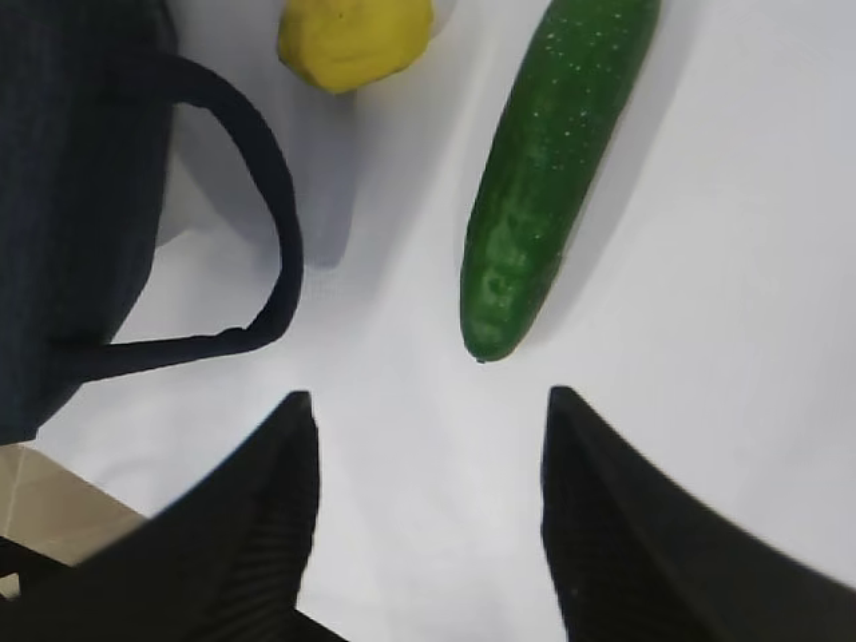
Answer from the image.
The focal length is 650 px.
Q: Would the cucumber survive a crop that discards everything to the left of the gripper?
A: yes
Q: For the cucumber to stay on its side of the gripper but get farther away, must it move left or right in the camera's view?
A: right
